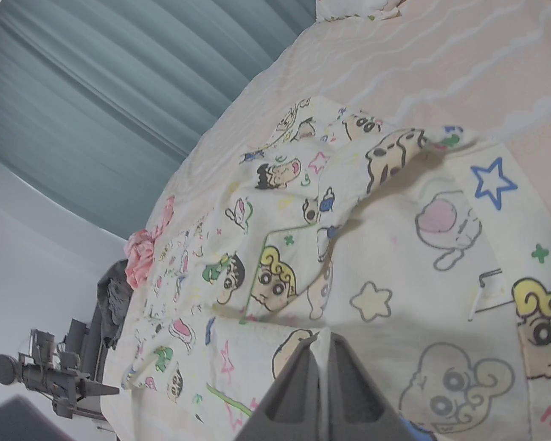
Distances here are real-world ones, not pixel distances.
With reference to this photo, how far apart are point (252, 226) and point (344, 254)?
100 mm

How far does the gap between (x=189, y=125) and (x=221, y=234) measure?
1550 millimetres

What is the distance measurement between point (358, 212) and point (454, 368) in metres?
0.105

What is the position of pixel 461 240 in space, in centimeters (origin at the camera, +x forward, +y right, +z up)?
(8.4, 9.1, -1.0)

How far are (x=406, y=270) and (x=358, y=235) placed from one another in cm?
4.0

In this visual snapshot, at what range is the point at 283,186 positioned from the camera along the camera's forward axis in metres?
0.238

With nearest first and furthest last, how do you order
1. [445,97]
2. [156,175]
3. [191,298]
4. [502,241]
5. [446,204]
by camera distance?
1. [502,241]
2. [446,204]
3. [445,97]
4. [191,298]
5. [156,175]

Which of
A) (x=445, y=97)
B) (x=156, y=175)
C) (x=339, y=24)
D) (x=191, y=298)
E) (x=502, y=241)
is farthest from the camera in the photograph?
(x=156, y=175)

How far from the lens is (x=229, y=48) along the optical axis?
3.715 ft

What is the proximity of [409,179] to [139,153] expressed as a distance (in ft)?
6.720

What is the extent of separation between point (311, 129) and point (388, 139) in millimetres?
141

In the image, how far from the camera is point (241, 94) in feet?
3.454

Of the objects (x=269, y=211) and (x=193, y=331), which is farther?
(x=193, y=331)

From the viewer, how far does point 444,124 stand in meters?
0.119

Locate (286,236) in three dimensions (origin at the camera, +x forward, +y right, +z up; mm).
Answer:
(170, 9, -13)

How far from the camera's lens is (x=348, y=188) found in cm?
12.5

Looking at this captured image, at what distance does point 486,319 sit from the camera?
0.061 m

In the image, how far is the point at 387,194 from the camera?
0.128 meters

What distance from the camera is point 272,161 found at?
263mm

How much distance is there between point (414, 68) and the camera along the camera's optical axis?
0.170m

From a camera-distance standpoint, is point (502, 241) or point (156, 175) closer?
point (502, 241)

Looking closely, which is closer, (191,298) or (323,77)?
(191,298)

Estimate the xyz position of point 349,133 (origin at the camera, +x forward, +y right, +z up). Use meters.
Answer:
(0.182, 0.065, 0.079)
